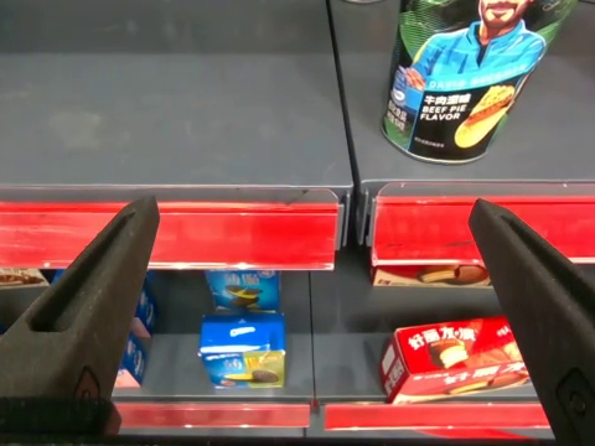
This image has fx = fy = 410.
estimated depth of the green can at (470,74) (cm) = 19
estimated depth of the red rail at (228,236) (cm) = 23
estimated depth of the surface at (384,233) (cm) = 23
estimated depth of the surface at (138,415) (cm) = 55
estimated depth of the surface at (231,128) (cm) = 25
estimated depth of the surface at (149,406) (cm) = 54
